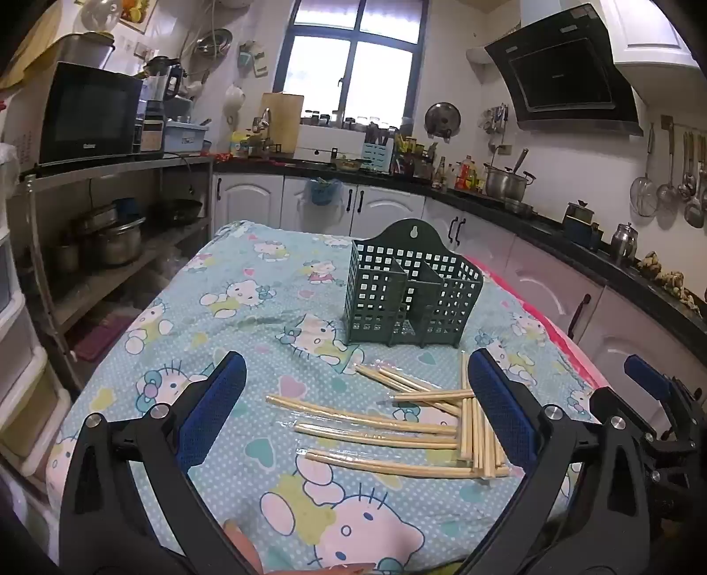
range to the surface at (330, 247): 28 inches
the cartoon-print tablecloth at (248, 309) z-depth: 15 inches
less depth (the surface at (319, 422) vs the dark counter at (556, 238)): the surface at (319, 422)
